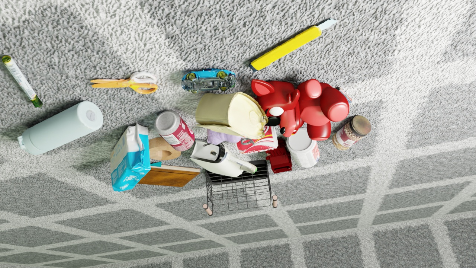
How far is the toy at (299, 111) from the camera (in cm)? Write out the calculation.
Edges: (259, 104), (349, 103)
Real size parallel to the image plane: about 19.0 cm
Apparent size = sqrt((349 - 259)^2 + (104 - 103)^2) = 90 px
Focal length: about 340 px
Distance from the camera = focal length * real size / apparent size = 340 * 19.0 / 90 = 71.8 cm
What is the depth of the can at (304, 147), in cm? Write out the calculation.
Edges: (293, 134), (315, 164)
Real size parallel to the image plane: about 10.5 cm
Apparent size = sqrt((315 - 293)^2 + (164 - 134)^2) = 37 px
Distance from the camera = focal length * real size / apparent size = 340 * 10.5 / 37 = 96.5 cm
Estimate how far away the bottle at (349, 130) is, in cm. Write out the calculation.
Edges: (335, 146), (367, 119)
Real size parallel to the image plane: about 11.4 cm
Apparent size = sqrt((367 - 335)^2 + (146 - 119)^2) = 42 px
Distance from the camera = focal length * real size / apparent size = 340 * 11.4 / 42 = 92.3 cm
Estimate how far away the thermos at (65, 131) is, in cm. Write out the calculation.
Edges: (21, 148), (100, 109)
Real size parallel to the image plane: about 19.3 cm
Apparent size = sqrt((100 - 21)^2 + (148 - 109)^2) = 88 px
Distance from the camera = focal length * real size / apparent size = 340 * 19.3 / 88 = 74.6 cm
